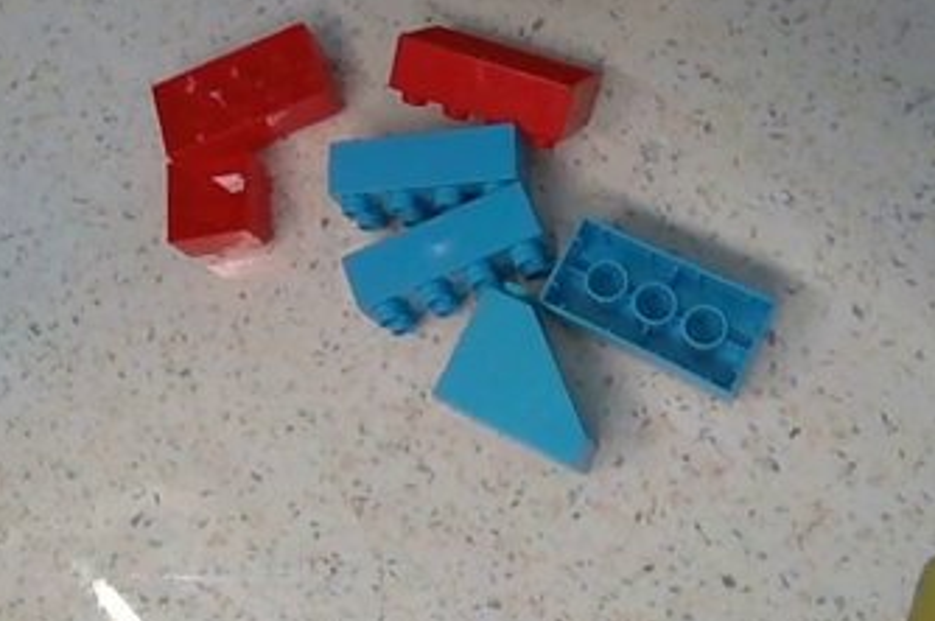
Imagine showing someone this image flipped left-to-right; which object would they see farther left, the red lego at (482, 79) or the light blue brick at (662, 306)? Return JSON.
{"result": "the light blue brick"}

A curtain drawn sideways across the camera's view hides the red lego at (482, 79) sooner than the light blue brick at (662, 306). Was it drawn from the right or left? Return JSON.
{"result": "left"}

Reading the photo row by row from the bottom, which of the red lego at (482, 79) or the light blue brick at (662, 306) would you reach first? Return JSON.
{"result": "the light blue brick"}

